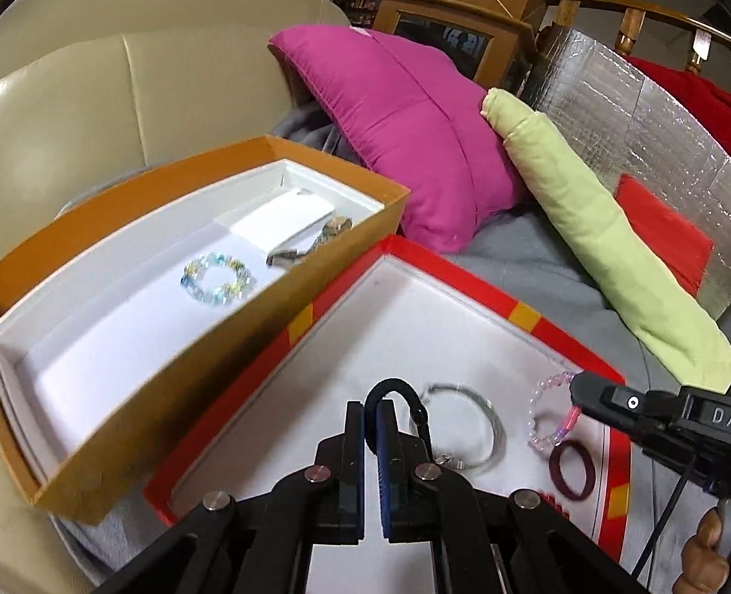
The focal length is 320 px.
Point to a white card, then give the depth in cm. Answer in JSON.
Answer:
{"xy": [286, 222], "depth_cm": 29.8}

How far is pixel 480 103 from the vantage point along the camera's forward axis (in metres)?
0.393

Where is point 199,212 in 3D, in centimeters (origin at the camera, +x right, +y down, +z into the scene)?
(-15.0, -8.0, 25.8)

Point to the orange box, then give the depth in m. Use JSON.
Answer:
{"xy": [103, 387], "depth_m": 0.145}

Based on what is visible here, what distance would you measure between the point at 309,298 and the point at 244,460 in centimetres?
11.0

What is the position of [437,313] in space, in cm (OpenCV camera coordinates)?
(5.9, 1.3, 26.1)

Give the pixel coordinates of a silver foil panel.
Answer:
[679,141]

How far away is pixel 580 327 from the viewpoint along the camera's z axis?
1.072ft

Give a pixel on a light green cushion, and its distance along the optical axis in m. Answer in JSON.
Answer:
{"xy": [601, 240], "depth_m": 0.365}

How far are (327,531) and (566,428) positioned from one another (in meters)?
0.151

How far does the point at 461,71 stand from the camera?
2.271ft

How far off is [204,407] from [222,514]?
11.1 cm

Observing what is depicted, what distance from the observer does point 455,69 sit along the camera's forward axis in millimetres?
459

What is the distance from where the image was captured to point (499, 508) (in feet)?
0.208

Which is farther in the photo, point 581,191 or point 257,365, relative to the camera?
point 581,191

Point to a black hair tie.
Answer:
(397,393)

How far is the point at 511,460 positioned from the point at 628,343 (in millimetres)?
342

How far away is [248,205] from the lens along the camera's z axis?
0.999 ft

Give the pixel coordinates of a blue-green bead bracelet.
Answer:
(215, 280)

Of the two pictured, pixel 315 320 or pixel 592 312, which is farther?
pixel 592 312

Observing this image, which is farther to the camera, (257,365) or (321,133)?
(321,133)

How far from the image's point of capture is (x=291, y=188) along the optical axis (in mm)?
341

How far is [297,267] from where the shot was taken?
18.4 cm
